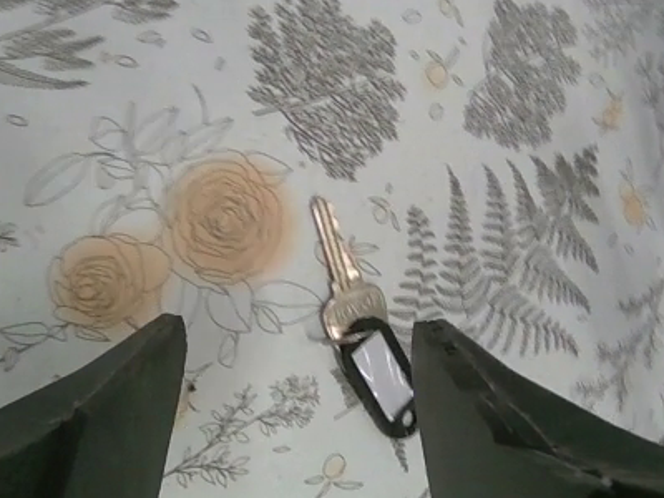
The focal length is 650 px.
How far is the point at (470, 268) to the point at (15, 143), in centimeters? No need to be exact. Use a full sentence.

Measured in 3D, the distance from the point at (470, 268) to the point at (15, 143) is 16 cm.

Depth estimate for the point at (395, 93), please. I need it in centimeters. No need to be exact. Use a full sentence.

The distance between the lens and the point at (395, 93) is 23 cm.

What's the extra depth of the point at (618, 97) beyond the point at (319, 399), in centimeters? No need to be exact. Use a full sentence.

From the camera, the point at (618, 97) is more distant than the point at (319, 399) by 8 cm.

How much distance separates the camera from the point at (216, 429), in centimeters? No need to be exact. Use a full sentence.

The point at (216, 429) is at a depth of 20 cm.

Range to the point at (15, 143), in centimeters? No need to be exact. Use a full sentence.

In this image, the depth of the point at (15, 143) is roughly 17 cm.

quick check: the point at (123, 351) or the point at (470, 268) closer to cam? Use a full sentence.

Measured from the camera, the closer of the point at (123, 351) and the point at (470, 268) is the point at (123, 351).

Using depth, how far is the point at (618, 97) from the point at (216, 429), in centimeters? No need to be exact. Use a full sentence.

The distance from the point at (618, 97) to the point at (216, 429) is 22 cm.

